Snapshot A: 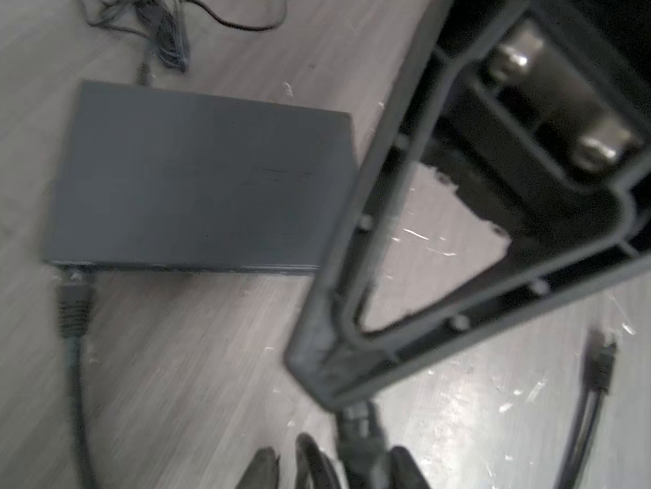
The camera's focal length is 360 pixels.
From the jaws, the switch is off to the left as seen in the photo.
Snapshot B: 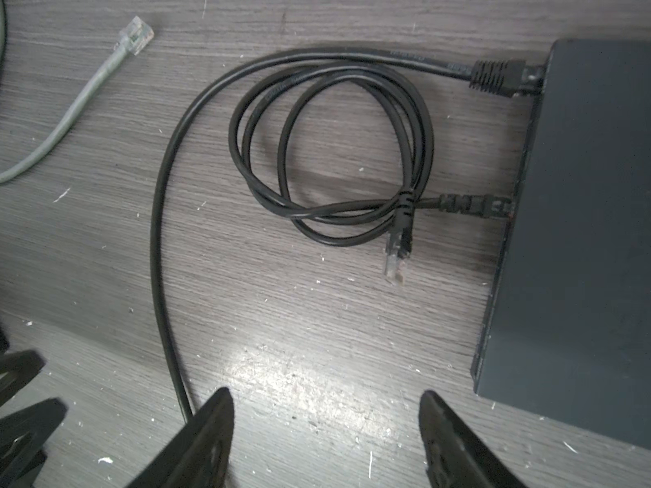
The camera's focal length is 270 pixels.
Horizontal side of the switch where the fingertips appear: left
